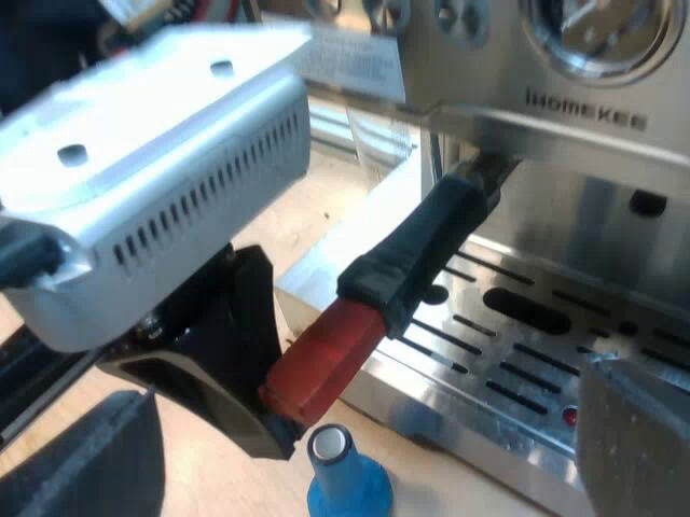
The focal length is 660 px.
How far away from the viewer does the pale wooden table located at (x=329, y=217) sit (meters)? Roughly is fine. ~0.58 meters
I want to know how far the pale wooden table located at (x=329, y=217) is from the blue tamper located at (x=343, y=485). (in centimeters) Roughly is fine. ~28 centimeters
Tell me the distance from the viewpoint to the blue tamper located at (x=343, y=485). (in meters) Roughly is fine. ~0.35 meters
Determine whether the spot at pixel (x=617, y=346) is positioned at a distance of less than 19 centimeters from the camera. No
